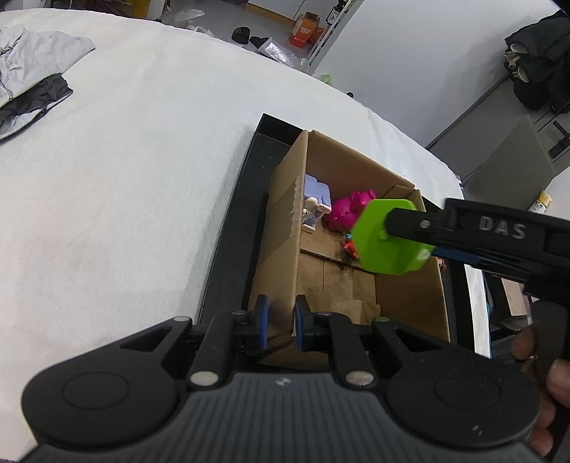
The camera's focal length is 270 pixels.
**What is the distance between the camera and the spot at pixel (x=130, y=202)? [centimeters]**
23.0 centimeters, roughly.

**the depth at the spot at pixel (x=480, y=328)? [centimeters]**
Its depth is about 38.3 centimeters.

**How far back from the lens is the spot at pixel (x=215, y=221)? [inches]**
It's about 10.3 inches away.

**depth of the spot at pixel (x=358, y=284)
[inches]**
I'd estimate 11.3 inches.

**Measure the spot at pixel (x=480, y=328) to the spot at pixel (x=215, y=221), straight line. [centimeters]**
Roughly 49.9 centimeters in a straight line.

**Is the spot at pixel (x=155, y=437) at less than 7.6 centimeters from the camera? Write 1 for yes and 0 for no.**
1

